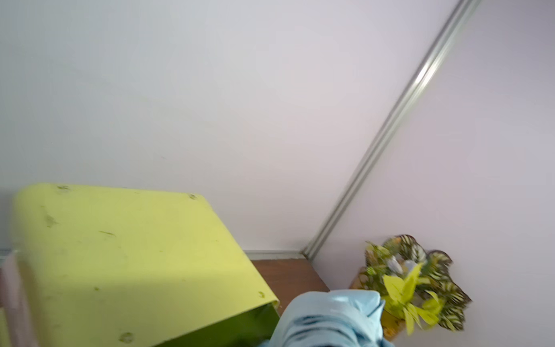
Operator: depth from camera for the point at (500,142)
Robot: 0.551 m or so.
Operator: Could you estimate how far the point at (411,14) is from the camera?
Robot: Around 0.636 m.
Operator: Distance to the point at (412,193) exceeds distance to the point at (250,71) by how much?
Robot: 0.154 m more distance.
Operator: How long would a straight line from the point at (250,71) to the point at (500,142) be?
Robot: Just about 0.552 m.
